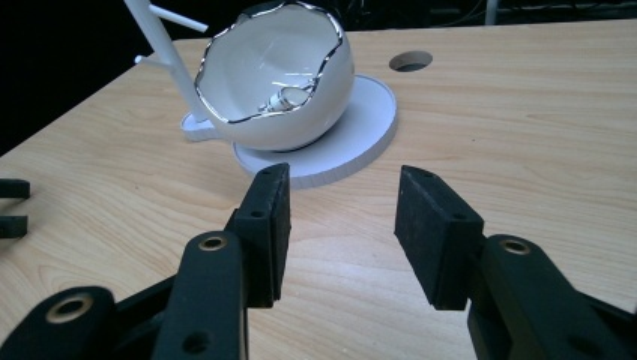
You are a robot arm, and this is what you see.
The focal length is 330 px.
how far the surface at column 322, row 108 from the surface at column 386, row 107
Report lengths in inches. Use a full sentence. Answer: A string stretched from the surface at column 322, row 108 to the surface at column 386, row 107 would measure 3.3 in.
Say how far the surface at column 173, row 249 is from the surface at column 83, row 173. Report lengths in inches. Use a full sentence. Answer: A straight line from the surface at column 173, row 249 to the surface at column 83, row 173 would be 8.7 in long.
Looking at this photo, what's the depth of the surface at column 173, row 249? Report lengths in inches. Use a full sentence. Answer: From the viewpoint of this photo, the surface at column 173, row 249 is 10.7 in away.
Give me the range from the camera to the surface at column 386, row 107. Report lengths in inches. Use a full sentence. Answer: The image puts the surface at column 386, row 107 at a depth of 12.2 in.
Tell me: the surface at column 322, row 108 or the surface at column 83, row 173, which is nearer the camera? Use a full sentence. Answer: In this photo, of the surface at column 322, row 108 and the surface at column 83, row 173, the one closer to the camera is the surface at column 322, row 108.
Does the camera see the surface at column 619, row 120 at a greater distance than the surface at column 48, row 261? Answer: no
